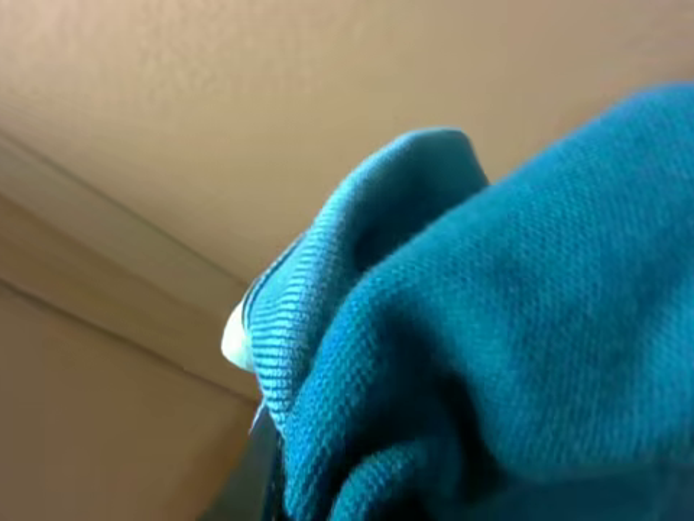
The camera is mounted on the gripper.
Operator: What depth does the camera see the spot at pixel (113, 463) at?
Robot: approx. 14.3 in
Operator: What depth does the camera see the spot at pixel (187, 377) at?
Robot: approx. 16.8 in
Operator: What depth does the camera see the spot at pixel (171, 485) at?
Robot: approx. 15.4 in
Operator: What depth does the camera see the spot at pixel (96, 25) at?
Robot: approx. 10.4 in
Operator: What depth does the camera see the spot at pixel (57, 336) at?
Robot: approx. 14.1 in
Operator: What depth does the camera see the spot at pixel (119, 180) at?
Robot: approx. 14.7 in
